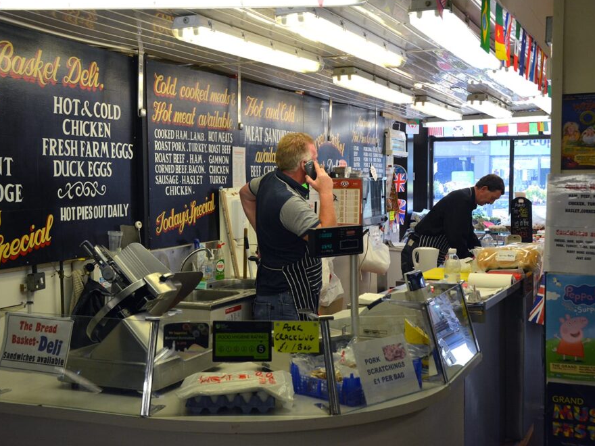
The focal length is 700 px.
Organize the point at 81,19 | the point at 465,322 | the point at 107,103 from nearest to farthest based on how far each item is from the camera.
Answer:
the point at 465,322 < the point at 81,19 < the point at 107,103

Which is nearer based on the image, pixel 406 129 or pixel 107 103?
pixel 107 103

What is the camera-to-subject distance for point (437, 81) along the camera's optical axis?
797 cm

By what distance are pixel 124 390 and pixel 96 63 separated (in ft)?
10.5

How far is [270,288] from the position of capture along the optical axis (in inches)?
148

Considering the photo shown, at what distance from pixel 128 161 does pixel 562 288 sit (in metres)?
3.42

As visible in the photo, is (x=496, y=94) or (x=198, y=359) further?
(x=496, y=94)

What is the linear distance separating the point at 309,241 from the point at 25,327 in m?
1.12

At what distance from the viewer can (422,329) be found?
2800 millimetres

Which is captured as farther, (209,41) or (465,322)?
(209,41)

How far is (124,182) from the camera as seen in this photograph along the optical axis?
5.45 metres

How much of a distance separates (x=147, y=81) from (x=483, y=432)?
3600mm

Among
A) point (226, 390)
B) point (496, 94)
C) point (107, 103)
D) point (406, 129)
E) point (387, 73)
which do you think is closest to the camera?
point (226, 390)

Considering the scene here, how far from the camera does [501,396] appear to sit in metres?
4.72

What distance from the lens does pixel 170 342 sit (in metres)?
2.56

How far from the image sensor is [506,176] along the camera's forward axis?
13.2m

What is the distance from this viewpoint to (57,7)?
284 centimetres

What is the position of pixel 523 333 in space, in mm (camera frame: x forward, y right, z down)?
(4991, 1601, 783)

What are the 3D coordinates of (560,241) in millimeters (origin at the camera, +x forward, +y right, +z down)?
(3465, 1293, 91)

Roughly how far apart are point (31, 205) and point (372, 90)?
4047 mm

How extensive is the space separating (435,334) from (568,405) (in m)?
1.15

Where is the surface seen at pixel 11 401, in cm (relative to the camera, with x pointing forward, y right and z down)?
(262, -108, 67)

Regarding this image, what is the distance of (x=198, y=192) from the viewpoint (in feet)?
20.7
